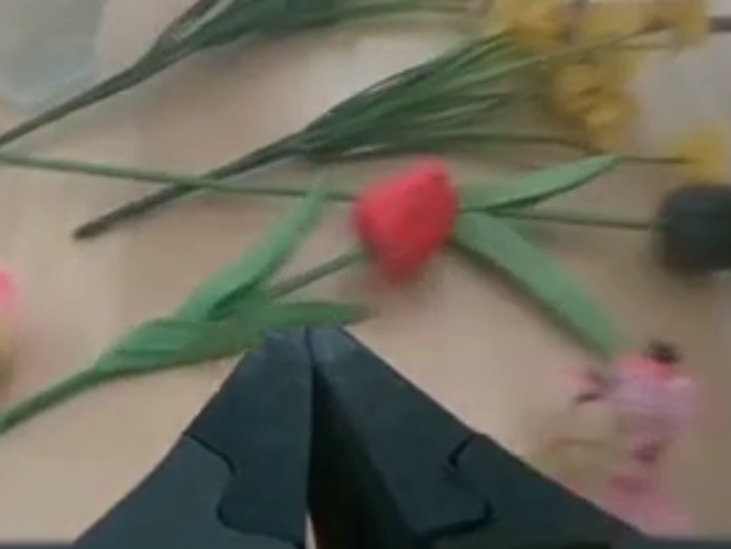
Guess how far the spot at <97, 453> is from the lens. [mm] 285 mm
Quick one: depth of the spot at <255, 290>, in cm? 32.5 cm
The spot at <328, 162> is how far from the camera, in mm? 389 mm
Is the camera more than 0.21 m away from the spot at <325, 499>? nope
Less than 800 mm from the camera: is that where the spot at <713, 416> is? yep
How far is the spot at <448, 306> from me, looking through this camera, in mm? 348 mm
